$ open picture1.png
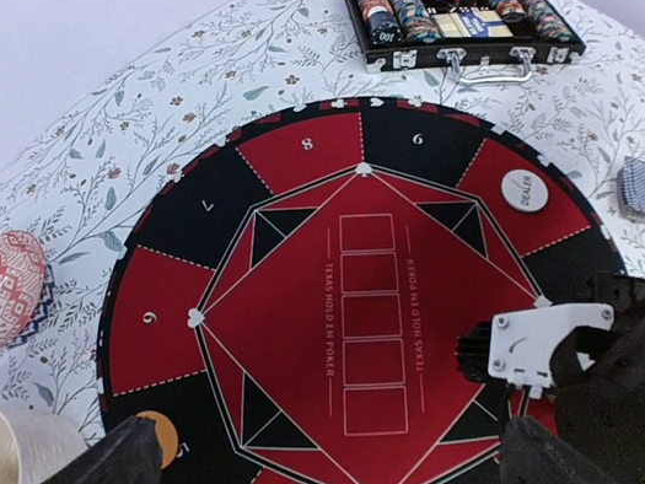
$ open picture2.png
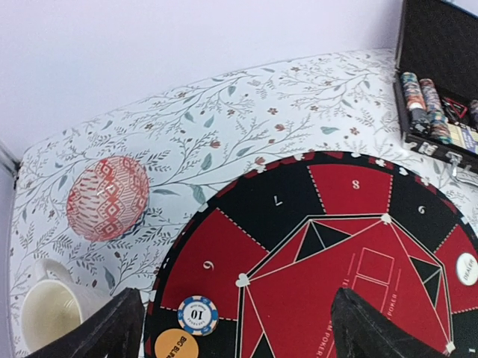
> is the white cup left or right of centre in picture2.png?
left
